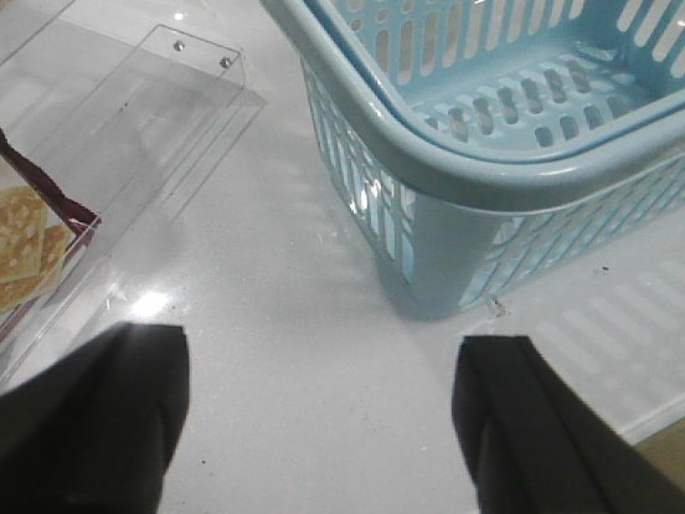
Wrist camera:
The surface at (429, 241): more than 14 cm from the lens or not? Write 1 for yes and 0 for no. 1
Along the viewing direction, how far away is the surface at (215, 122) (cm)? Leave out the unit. 46.9
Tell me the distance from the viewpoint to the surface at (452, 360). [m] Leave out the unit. 0.368
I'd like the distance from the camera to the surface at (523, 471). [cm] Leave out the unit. 7.9
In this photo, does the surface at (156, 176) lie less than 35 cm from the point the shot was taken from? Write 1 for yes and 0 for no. 0
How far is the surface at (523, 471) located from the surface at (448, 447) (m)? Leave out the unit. 0.277
